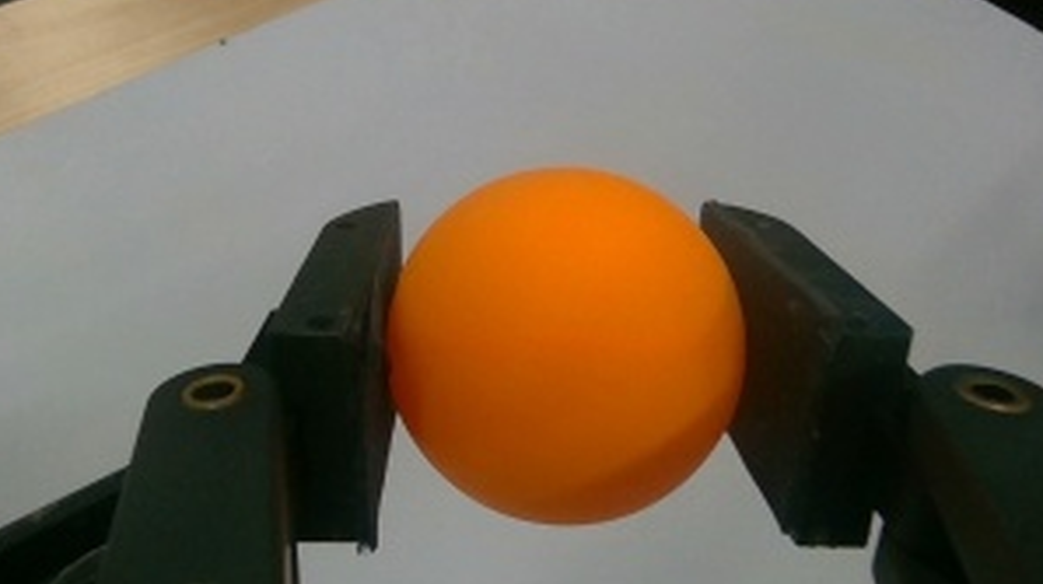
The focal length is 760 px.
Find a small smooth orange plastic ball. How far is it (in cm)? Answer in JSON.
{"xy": [568, 326], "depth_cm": 7.9}
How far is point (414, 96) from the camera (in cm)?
34.4
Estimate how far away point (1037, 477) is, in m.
0.060
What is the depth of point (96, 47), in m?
0.364
